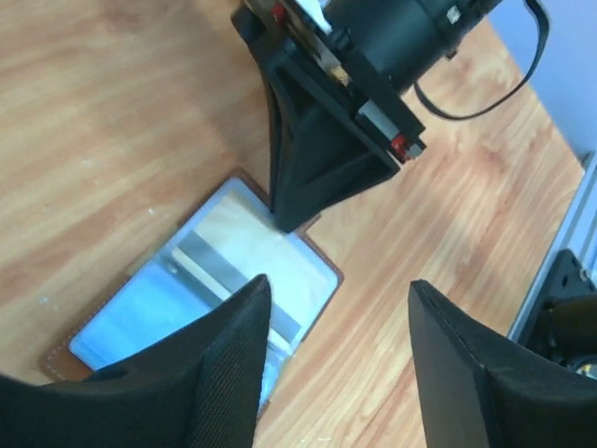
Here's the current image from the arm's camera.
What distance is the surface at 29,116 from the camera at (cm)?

I'd estimate 25.4 cm.

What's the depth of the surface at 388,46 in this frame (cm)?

Its depth is about 20.7 cm.

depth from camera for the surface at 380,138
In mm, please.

Looks like 231 mm.

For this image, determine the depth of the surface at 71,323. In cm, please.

Maybe 23.6 cm.

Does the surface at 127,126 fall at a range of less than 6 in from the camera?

no

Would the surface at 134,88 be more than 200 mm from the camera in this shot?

yes

